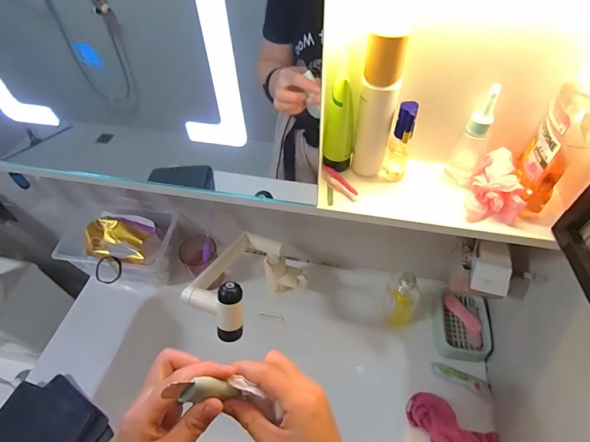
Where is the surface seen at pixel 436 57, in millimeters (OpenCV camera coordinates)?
(168, -194, 425)

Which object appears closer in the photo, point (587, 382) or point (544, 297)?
point (587, 382)

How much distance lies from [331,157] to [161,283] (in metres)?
0.48

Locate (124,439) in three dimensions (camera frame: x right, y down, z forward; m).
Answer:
(-0.126, 0.161, 0.264)

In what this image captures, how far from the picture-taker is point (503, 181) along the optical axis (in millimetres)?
395

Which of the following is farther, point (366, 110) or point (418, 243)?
point (418, 243)

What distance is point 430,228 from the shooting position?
0.42 m

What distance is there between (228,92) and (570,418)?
1.721ft

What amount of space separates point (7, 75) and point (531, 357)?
281.2cm

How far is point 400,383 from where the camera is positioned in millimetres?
633

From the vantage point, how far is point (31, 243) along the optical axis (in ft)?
3.33

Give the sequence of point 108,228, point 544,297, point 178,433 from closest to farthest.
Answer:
point 178,433
point 544,297
point 108,228

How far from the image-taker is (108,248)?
2.257 feet

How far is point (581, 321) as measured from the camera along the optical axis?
422 mm

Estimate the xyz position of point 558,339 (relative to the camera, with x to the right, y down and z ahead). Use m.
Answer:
(0.339, 0.153, 0.461)

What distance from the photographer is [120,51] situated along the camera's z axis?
84.02 inches

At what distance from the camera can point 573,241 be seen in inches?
14.61

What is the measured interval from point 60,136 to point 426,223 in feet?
8.59

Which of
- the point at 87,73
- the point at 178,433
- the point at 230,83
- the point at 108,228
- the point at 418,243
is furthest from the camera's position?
the point at 87,73

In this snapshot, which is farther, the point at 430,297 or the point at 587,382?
the point at 430,297

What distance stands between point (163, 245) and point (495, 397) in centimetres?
65.2

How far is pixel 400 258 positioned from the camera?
0.84m

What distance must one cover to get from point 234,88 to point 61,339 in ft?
2.26
